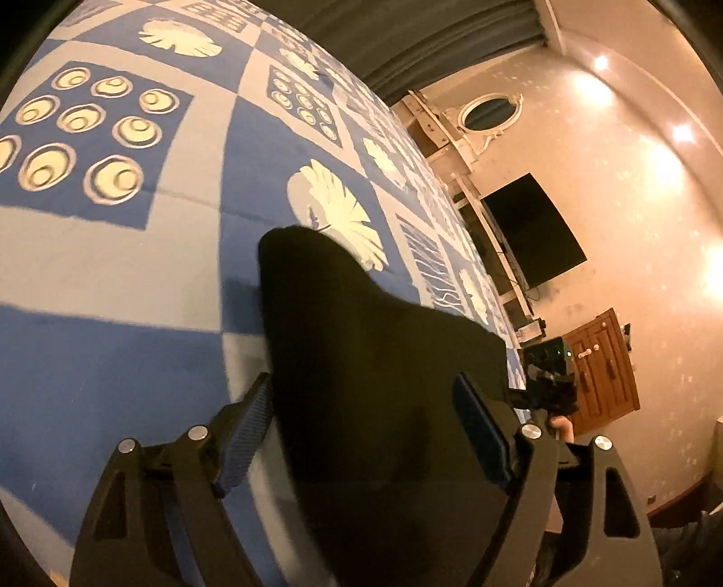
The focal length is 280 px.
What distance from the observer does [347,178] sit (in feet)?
1.043

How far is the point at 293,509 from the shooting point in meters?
0.099

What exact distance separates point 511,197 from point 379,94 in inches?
72.23

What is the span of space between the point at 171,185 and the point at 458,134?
113.55 inches

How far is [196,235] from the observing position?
0.402ft

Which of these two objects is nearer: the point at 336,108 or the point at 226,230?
the point at 226,230

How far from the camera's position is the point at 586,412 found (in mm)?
1150

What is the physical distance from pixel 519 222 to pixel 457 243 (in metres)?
1.511

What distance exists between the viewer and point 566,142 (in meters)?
1.713

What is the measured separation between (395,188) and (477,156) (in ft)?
7.914

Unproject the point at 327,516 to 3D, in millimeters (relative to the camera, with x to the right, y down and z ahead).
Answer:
(-15, 92, 94)

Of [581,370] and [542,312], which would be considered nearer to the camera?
[581,370]

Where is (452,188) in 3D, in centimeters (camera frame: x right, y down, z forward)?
(76.9, -99.7, 217.1)

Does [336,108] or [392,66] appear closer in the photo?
[336,108]

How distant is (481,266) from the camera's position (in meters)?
0.951

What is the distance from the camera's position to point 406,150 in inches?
35.62

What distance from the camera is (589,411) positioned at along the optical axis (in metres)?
1.142
